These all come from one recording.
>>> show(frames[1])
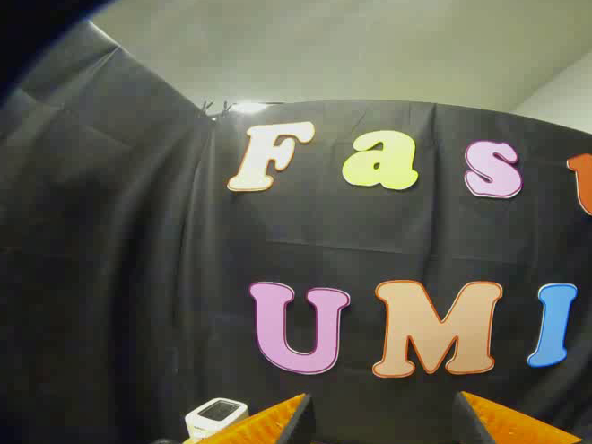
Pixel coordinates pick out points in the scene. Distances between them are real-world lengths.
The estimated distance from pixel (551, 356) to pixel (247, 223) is 100.2 centimetres.
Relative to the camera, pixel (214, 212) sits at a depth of 92.7 centimetres.
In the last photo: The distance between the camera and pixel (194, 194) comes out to 98.2 centimetres.
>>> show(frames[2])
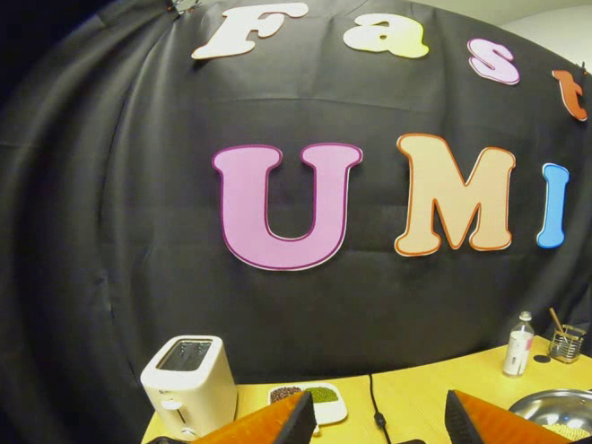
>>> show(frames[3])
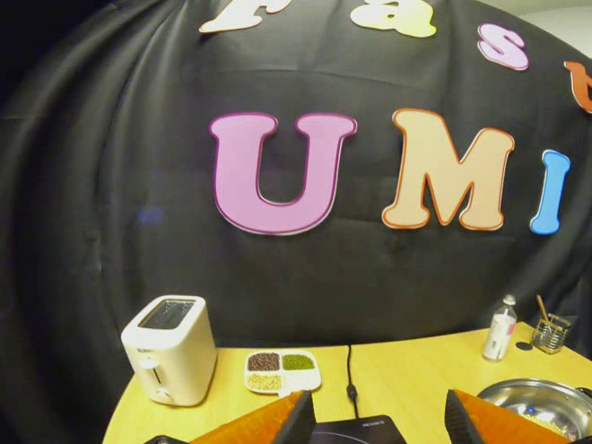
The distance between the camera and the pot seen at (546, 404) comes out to 23.5 centimetres.
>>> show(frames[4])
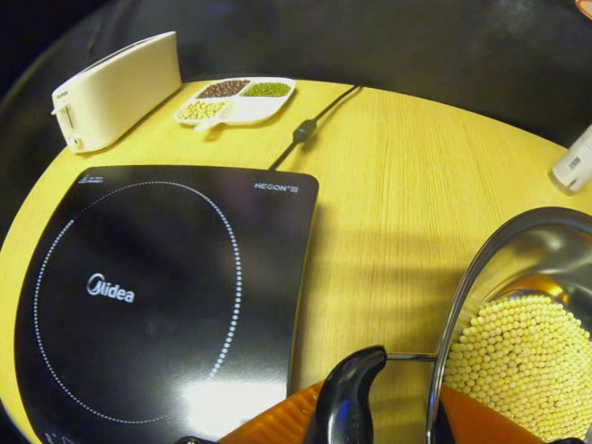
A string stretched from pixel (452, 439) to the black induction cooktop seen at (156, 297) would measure 18.0 centimetres.
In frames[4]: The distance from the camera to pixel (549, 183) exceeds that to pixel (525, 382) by 18.4 centimetres.
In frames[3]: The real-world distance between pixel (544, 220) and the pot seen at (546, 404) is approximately 56.2 centimetres.
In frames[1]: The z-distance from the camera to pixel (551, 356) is 45.4 centimetres.
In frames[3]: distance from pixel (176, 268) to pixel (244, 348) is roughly 25.9 centimetres
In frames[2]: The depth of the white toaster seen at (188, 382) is 34.6 centimetres.
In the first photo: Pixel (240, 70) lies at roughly 166.9 centimetres from the camera.
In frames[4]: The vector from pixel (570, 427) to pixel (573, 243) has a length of 16.6 centimetres.
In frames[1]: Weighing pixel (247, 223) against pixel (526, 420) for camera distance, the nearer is pixel (526, 420).
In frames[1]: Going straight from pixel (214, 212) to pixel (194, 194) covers 13.4 centimetres.
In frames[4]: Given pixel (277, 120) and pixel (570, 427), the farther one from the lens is pixel (277, 120).
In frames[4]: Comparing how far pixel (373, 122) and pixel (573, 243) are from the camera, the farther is pixel (373, 122).
